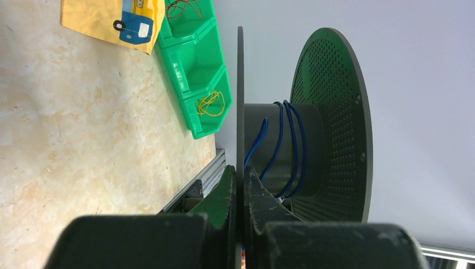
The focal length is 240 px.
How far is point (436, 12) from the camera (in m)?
0.606
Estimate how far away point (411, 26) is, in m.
0.628
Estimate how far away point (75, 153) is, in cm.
34.0
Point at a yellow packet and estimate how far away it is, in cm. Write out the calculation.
Pixel: (122, 22)
Edge pixels: (66, 27), (160, 27)
Apparent size = 160 - 66 = 94 px
Actual size: about 14.2 cm
Distance from the camera = focal length * actual size / apparent size = 240 * 14.2 / 94 = 36.3 cm
